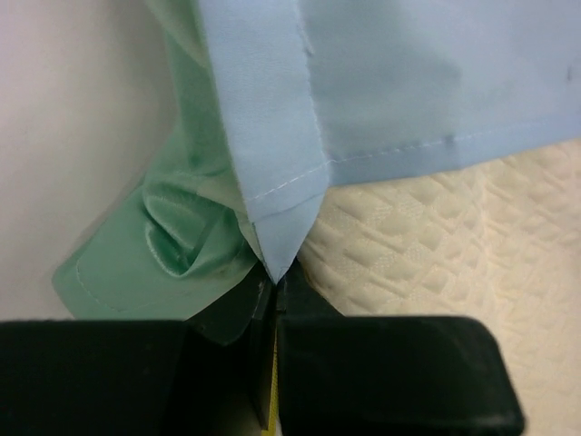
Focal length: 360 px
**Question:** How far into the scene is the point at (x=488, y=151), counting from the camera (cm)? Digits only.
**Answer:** 16.3

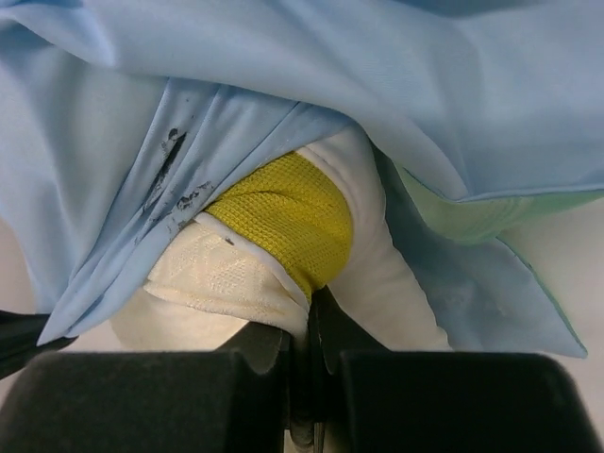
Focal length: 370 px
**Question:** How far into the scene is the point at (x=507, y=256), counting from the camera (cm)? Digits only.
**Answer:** 18.9

